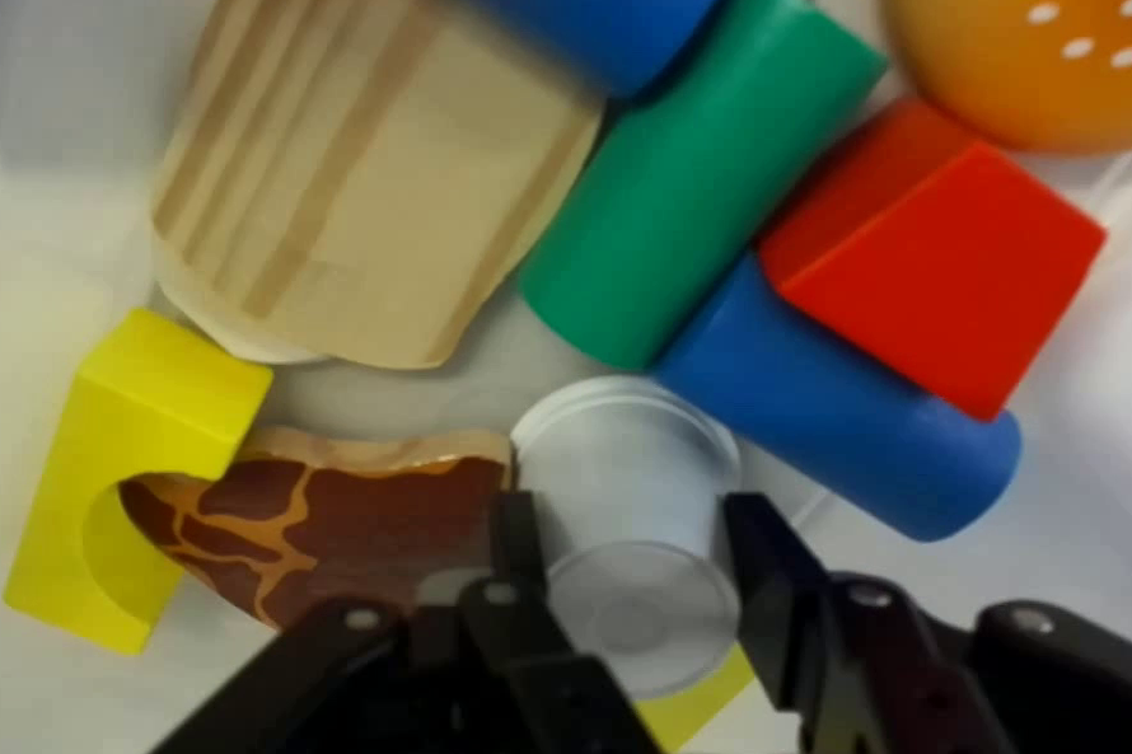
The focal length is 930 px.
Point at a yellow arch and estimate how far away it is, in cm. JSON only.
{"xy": [104, 495], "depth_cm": 17.3}
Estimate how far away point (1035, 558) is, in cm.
20.4
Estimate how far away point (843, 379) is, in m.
0.153
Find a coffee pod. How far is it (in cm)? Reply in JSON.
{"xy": [635, 609], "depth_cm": 15.4}
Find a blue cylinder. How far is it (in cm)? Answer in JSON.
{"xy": [842, 392], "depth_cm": 15.4}
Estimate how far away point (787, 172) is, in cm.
14.3
